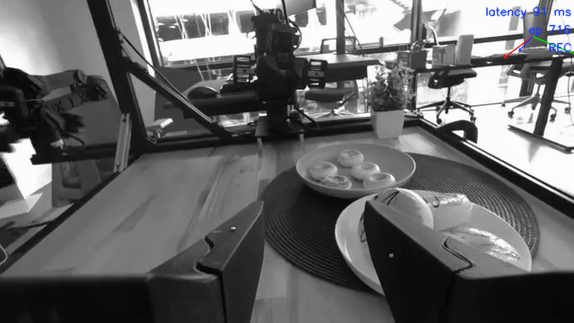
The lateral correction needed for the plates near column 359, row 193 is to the right.
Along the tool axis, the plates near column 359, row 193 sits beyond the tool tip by 28.2 centimeters.
